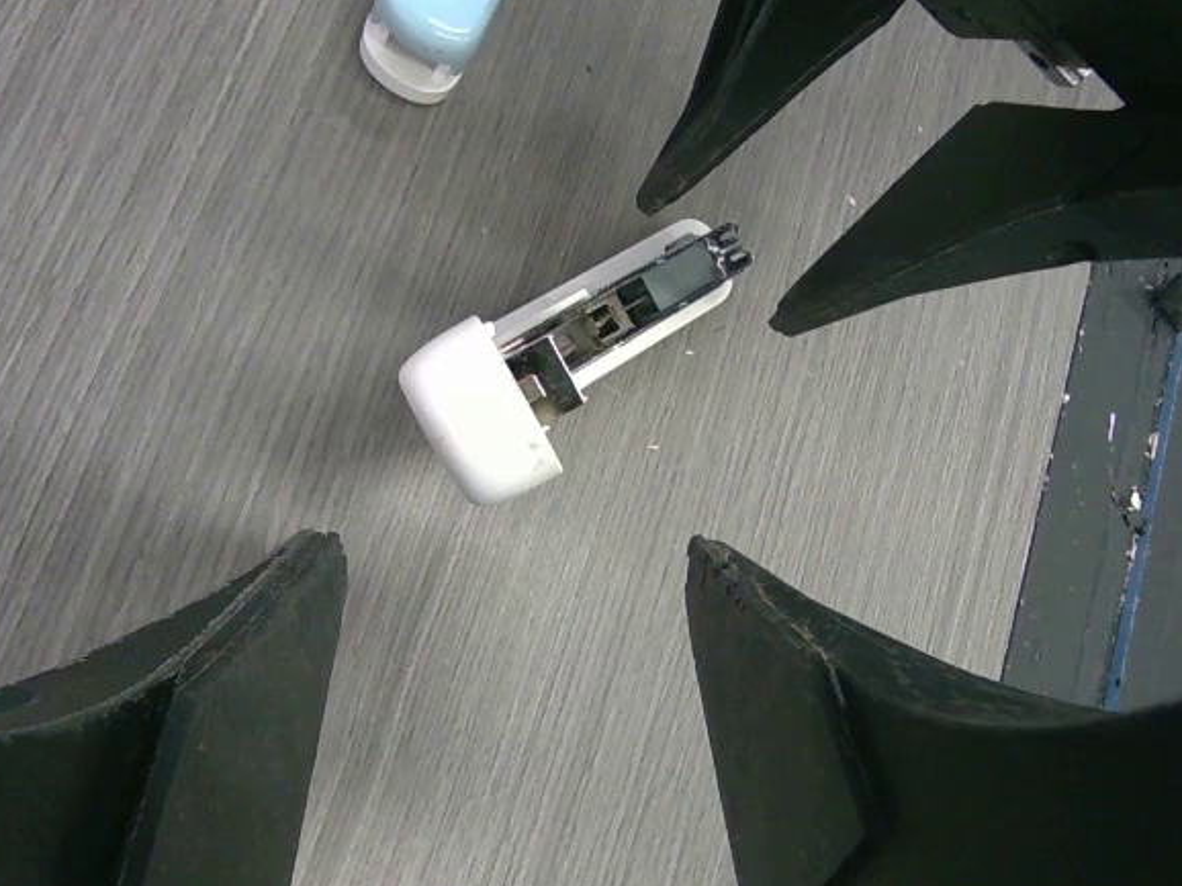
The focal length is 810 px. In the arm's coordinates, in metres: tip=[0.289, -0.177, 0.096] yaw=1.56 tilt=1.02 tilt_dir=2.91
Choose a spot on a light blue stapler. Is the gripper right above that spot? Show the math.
Light blue stapler: at (432, 13)
Spot straight below the gripper: (417, 550)
Gap right in the picture ≈ -0.007 m
Gap up in the picture ≈ 0.133 m
Picture right, in the arm's axes = (cos(yaw), sin(yaw)) = (cos(1.56), sin(1.56)) = (0.011, 1.000)
Picture up, in the arm's axes = (-sin(yaw), cos(yaw)) = (-1.000, 0.011)
Move = gap right × picture right + gap up × picture up = -0.007 × (0.011, 1.000) + 0.133 × (-1.000, 0.011) = (-0.133, -0.006) m
Goal = tip + move = (0.289, -0.177) + (-0.133, -0.006) = (0.156, -0.183) m
Distance to move = √((-0.133)² + (-0.006)²) = 0.133 m
Lined up (within 0.02 m)? 0.133 ≥ 0.02, so no
